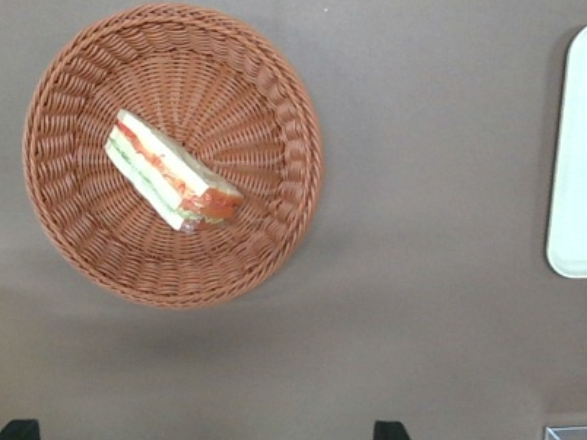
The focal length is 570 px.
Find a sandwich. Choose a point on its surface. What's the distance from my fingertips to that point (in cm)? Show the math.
Where the fingertips would meet: at (211, 430), depth ≈ 16.3 cm
Sandwich: at (189, 196), depth ≈ 49.1 cm
Forward = object depth - fingertip depth = 49.1 - 16.3 = 32.8 cm
Right of the fingertips ≈ -4.4 cm
Down from the fingertips ≈ -9.8 cm
Straight-line distance = √(forward² + right² + down²) = √(32.8² + (-4.4)² + (-9.8)²) = 34.5 cm
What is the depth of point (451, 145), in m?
0.591
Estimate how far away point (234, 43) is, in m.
0.535
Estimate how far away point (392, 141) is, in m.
0.592
